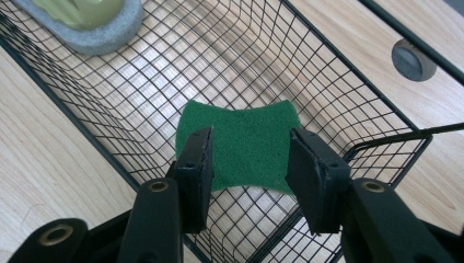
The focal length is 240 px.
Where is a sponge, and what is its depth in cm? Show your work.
Location: (252, 130)
Edges: (236, 185), (239, 110)
Apparent span = sqrt((239 - 236)^2 + (185 - 110)^2) = 75 px
True span: about 5.8 cm
Distance from the camera = focal length * true span / apparent span = 240 * 5.8 / 75 = 18.6 cm
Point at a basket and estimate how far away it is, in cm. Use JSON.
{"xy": [232, 54], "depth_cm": 22.6}
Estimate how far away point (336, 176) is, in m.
0.070
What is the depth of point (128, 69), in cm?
21.5
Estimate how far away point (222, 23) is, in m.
0.232
